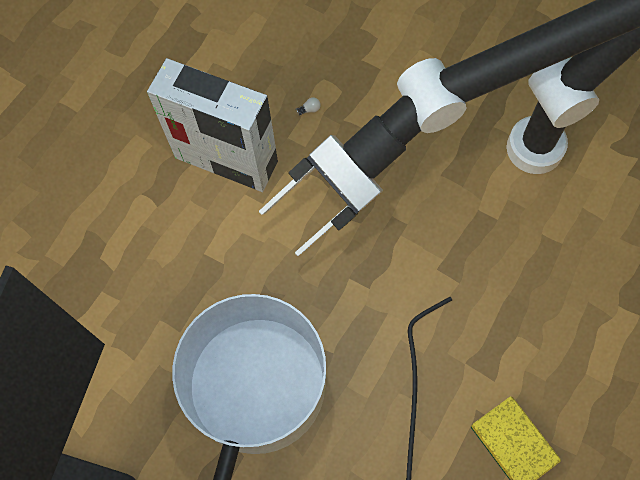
- what's the real distance the box @ (215, 124) to the sponge @ (515, 442)
- around 594 mm
- What is the depth value of the box @ (215, 124)?
- around 1086 mm
- Please tell me the depth of the sponge @ (515, 442) as seen from the camera.
- around 1081 mm
- Need the closer of the point at (609, 23) and the bulb @ (308, 106) to the camera.
- the point at (609, 23)
